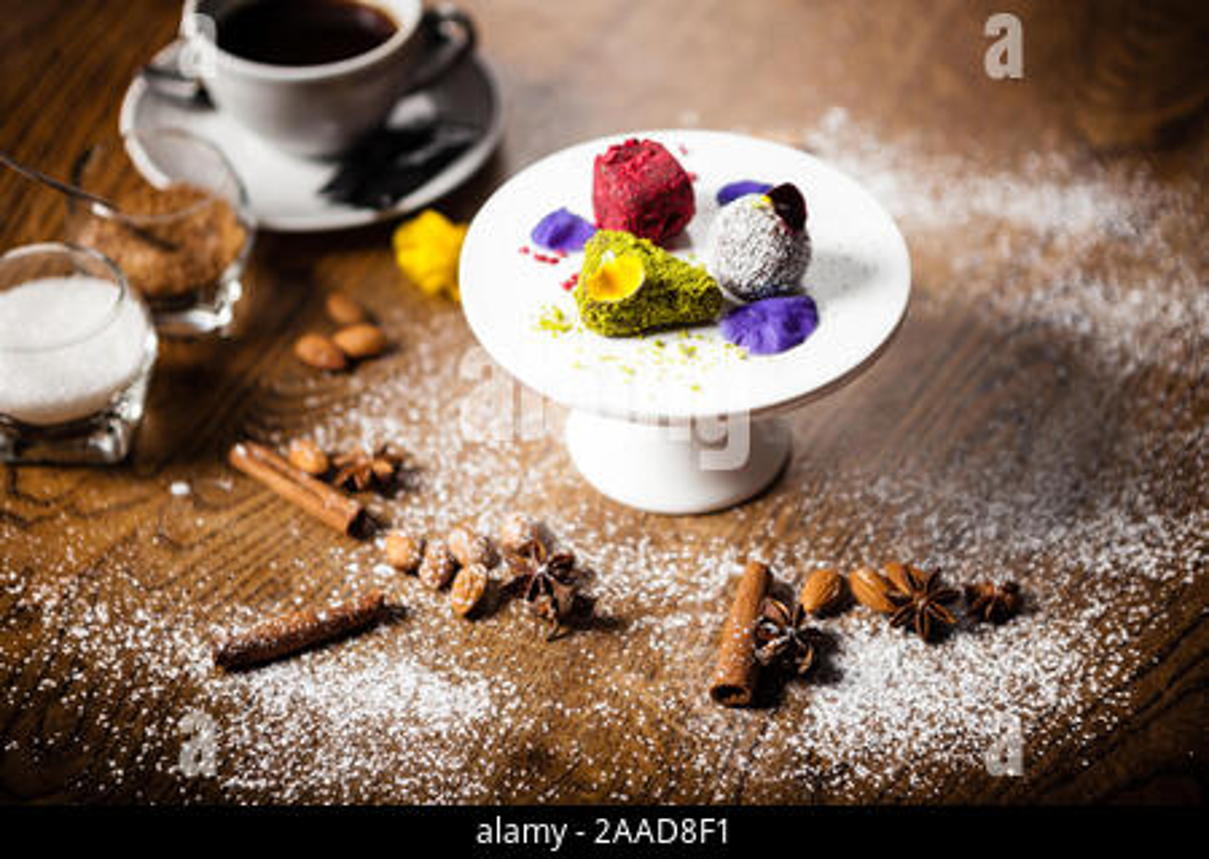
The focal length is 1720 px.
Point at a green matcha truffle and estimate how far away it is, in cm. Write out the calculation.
Position in the image: (640, 288)
Edges: (581, 275), (721, 304)
Span in the image = √((721 - 581)² + (304 - 275)²) = 143 px
True span ≈ 5.5 cm
Depth = focal length × true span / span in the image = 1720 × 5.5 / 143 = 66.2 cm
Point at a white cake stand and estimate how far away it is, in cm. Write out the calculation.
Position in the image: (681, 374)
Edges: (482, 342), (906, 304)
Span in the image = √((906 - 482)² + (342 - 304)²) = 426 px
True span ≈ 17.0 cm
Depth = focal length × true span / span in the image = 1720 × 17.0 / 426 = 68.6 cm
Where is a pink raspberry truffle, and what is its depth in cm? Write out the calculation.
Position in the image: (643, 191)
Edges: (597, 157), (686, 224)
Span in the image = √((686 - 597)² + (224 - 157)²) = 111 px
True span ≈ 4.4 cm
Depth = focal length × true span / span in the image = 1720 × 4.4 / 111 = 68.2 cm
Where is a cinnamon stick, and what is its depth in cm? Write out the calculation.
Position in the image: (299, 632)
Edges: (216, 659), (385, 602)
Span in the image = √((385 - 216)² + (659 - 602)²) = 178 px
True span ≈ 7.1 cm
Depth = focal length × true span / span in the image = 1720 × 7.1 / 178 = 68.6 cm
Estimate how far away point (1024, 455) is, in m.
0.760
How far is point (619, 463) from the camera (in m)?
0.739
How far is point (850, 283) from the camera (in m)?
0.686
